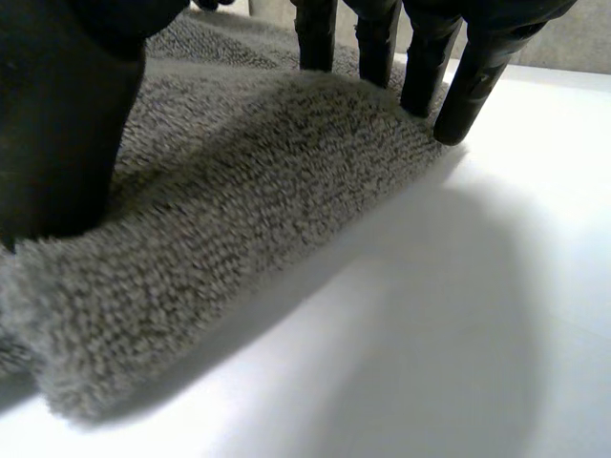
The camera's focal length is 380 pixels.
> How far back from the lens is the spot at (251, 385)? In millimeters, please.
112 mm
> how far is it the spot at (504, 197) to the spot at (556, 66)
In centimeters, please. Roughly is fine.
46 cm
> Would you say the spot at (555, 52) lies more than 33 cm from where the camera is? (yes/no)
yes
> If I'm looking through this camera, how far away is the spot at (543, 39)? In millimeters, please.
518 mm
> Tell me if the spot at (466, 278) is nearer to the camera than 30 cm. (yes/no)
yes
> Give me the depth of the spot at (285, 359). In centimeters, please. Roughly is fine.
12 cm
